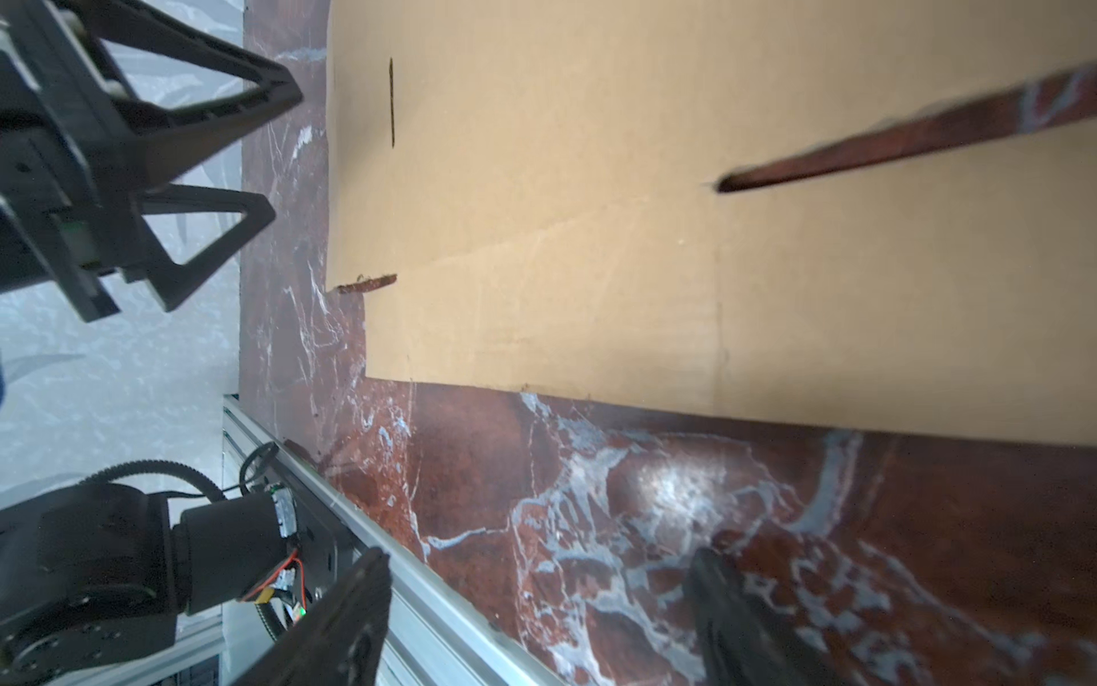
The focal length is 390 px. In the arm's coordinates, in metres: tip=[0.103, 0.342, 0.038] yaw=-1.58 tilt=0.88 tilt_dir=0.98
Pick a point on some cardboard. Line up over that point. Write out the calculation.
Cardboard: pixel (885, 296)
Where the gripper would land: (604, 527)
Gap right in the picture ≈ 0.060 m
Gap up in the picture ≈ 0.061 m
Picture right, in the arm's axes = (cos(yaw), sin(yaw)) = (cos(-1.58), sin(-1.58)) = (-0.009, -1.000)
Picture up, in the arm's axes = (-sin(yaw), cos(yaw)) = (1.000, -0.009)
Move = gap right * picture right + gap up * picture up = 0.060 * (-0.009, -1.000) + 0.061 * (1.000, -0.009) = (0.060, -0.061) m
Target = tip + move = (0.103, 0.342) + (0.060, -0.061) = (0.163, 0.281) m
Distance to move = sqrt(0.060^2 + (-0.061)^2) = 0.086 m
Lined up to begin with (within 0.02 m)? 0.086 >= 0.02, so no
